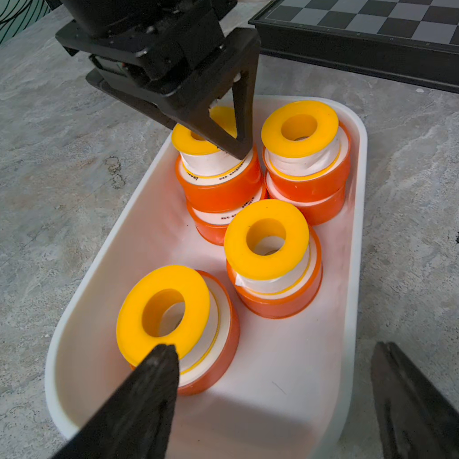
Under 200 mm from my fingertips to the white tray at pixel (357,221)?
A: Yes B: No
Answer: A
Would you say the chessboard at pixel (413,19) is less than 300 mm from the gripper's fingertips?
A: Yes B: No
Answer: B
